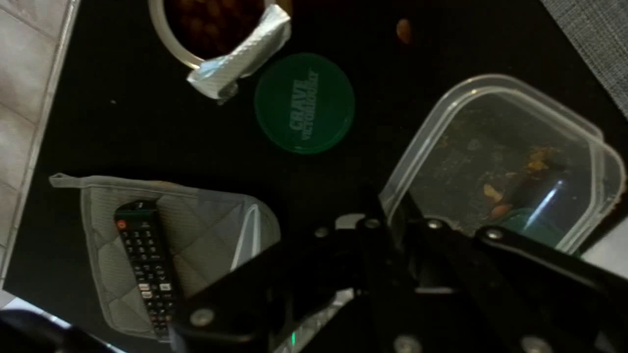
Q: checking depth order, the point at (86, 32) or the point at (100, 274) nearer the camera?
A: The point at (86, 32).
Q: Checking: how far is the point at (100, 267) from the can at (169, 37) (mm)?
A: 292 millimetres.
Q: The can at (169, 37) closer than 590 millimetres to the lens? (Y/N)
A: Y.
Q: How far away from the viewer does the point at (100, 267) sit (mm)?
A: 407 millimetres.
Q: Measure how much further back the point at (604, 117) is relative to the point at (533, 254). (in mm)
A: 181 millimetres.
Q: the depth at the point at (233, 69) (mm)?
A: 231 millimetres.
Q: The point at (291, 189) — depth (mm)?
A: 354 millimetres.
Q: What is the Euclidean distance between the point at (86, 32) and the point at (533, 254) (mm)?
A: 373 millimetres.
